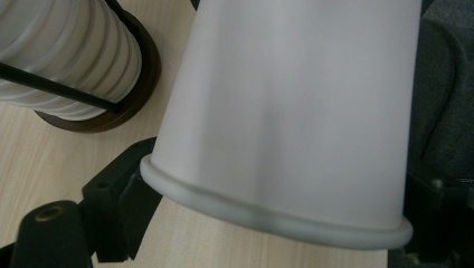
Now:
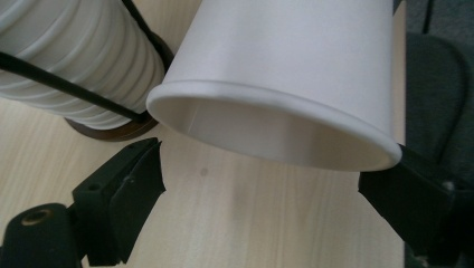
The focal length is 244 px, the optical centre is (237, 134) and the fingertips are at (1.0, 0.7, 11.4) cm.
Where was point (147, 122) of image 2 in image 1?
[124, 111]
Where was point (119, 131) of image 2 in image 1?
[93, 122]
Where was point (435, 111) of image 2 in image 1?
[424, 97]
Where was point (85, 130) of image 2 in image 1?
[56, 121]
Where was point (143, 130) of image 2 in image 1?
[121, 120]
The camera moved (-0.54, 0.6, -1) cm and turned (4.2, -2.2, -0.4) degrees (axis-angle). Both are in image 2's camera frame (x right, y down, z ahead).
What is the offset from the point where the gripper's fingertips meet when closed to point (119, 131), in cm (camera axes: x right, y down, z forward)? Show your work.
Match in image 1: (93, 122)
Lens distortion: small
Corrected for the turn = (93, 122) rotated by (-4.2, 2.2, 0.4) degrees = (106, 139)
Shift in x = 106 - 119 = -13 px
Pixels from centre = 106 - 237 = -131 px
Depth = (focal length * move right - pixels from centre * move ahead) / shift = (244 * (-0.54) - (-131) * (-1)) / (-13) = (-131.76 - 131) / (-13) = -262.76 / (-13) = 20.2 cm
Right of the camera = (x - centre x) * depth / focal length = (119 - 237) * 20.2 / 244 = -9.8 cm
Down from the camera = (y - centre y) * depth / focal length = (131 - 134) * 20.2 / 244 = -0.2 cm
From the fingertips = (right, down, depth) - fingertips = (-9.8, -0.2, 20.2) - (1.0, 0.7, 11.4) = (-10.8, -0.9, 8.8) cm
Is that point where the fingertips would close? no
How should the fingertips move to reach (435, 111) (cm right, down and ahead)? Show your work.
Match in image 1: (424, 97)
Lens distortion: small
Corrected for the turn = (424, 97) rotated by (-4.2, 2.2, 0.4) degrees = (438, 116)
Shift in y = 116 - 111 = 5 px, too small to triangulate
Depth ≈ 26.9 cm
Right of the camera ≈ 22.1 cm
Down from the camera ≈ -2.6 cm
From the fingertips = (right, down, depth) - fingertips = (22.1, -2.6, 26.9) - (1.0, 0.7, 11.4) = (21.1, -3.3, 15.5) cm
Is that point where the fingertips would close? no
